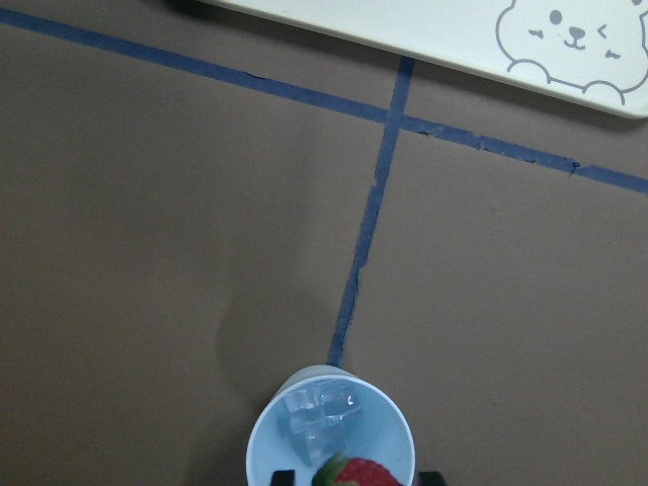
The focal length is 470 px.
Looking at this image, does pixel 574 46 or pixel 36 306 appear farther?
pixel 574 46

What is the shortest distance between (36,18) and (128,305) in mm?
194

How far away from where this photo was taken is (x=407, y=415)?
0.30 metres

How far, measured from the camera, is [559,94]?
312 mm

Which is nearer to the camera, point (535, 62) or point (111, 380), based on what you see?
point (111, 380)

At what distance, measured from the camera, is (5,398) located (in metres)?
0.28

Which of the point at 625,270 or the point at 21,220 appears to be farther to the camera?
the point at 625,270

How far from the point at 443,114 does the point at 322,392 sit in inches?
7.70

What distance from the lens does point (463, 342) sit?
305 mm

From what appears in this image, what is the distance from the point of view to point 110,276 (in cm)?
29.3

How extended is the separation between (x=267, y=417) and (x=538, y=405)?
7.26 inches

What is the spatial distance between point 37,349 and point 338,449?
19.3cm

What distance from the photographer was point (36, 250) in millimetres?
291

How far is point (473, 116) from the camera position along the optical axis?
0.32 meters

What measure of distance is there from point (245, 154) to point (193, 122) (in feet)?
0.13

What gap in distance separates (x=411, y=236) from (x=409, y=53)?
0.12 metres

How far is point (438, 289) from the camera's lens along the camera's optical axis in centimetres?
30.6

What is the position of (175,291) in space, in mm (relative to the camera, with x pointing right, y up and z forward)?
(-93, -28, 295)

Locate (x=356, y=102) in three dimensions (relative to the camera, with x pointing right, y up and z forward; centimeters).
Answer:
(2.1, 9.4, 31.1)

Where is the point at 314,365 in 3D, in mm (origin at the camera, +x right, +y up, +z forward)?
(-6, -75, 298)

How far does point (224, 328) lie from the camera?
0.970 ft
